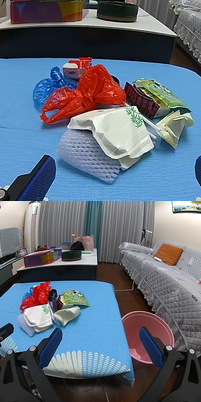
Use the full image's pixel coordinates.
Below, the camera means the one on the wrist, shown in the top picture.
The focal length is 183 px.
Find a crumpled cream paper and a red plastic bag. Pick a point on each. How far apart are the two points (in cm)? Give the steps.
Crumpled cream paper: at (173, 125), depth: about 27.8 cm
Red plastic bag: at (90, 93), depth: about 29.3 cm
Difference in the image plane: about 14.3 cm
Depth difference = 29.3 - 27.8 = 1.5 cm
Total distance = sqrt(difference in the image plane^2 + depth difference^2) = sqrt(14.3^2 + 1.5^2) = 14.4 cm
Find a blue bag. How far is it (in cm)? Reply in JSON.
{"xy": [46, 90], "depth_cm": 32.3}
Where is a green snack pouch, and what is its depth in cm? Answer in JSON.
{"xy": [161, 95], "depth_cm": 34.7}
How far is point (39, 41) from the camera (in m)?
0.478
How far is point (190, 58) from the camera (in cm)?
157.5
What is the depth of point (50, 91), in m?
0.321
